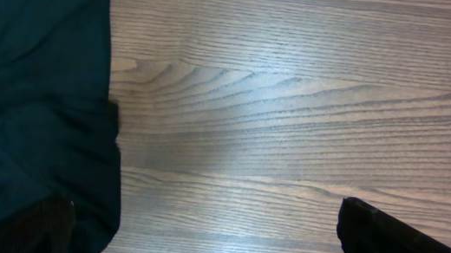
1. The black garment at (23, 115) is on the left or the right of the end effector? Format: JSON
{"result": "left"}
2. How far must the end effector move forward until its tips are level with the black garment at (23, 115), in mm? Format: JSON
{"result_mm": 194}
